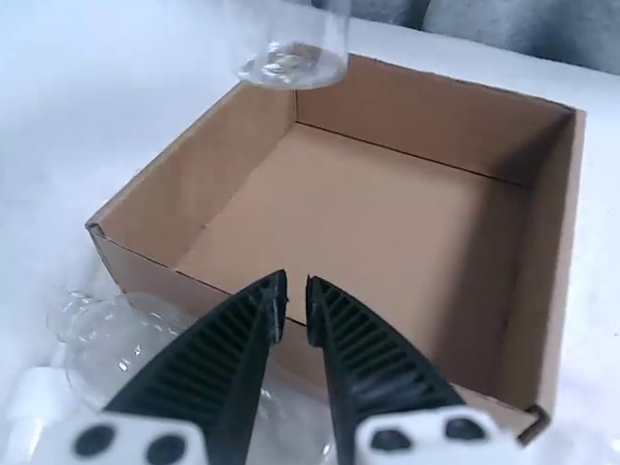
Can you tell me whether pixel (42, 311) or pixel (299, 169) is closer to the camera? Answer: pixel (42, 311)
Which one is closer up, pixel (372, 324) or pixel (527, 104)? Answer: pixel (372, 324)
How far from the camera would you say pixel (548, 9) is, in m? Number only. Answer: 0.391
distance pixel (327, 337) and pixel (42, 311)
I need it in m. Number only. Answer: 0.170
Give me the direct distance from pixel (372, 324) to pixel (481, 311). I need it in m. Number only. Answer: 0.152
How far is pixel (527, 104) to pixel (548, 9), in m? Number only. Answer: 0.185
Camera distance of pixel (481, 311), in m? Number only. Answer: 0.241
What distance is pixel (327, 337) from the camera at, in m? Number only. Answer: 0.111
